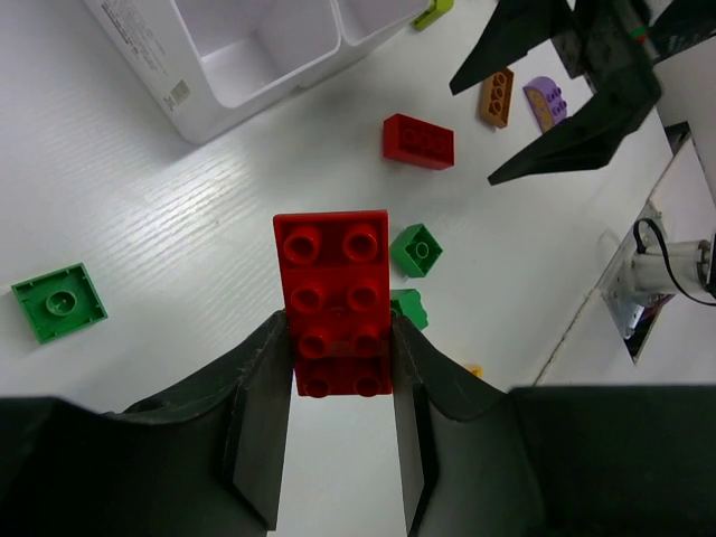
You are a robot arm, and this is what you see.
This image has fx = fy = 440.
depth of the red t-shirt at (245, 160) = not in this picture
